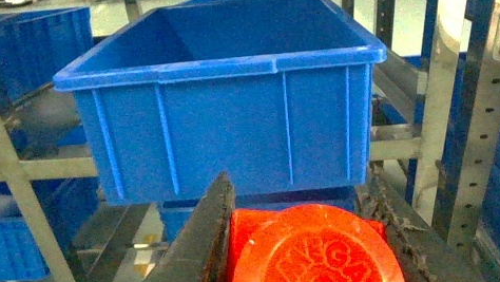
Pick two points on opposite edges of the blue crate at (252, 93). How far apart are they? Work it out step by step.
Real size ~ 31.9 cm
Edge pixels: (79, 108), (372, 84)
Size in pixels = sqrt((372 - 79)**2 + (108 - 84)**2) = 294 px
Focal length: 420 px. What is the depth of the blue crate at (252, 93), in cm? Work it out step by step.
Depth = focal length * real size / size in pixels = 420 * 31.9 / 294 = 45.6 cm
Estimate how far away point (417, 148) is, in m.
0.639
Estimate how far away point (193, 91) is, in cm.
44.6
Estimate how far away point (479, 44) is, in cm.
60.9
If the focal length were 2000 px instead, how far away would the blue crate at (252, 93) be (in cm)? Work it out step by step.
Depth = focal length * real size / size in pixels = 2000 * 31.9 / 294 = 217.0 cm
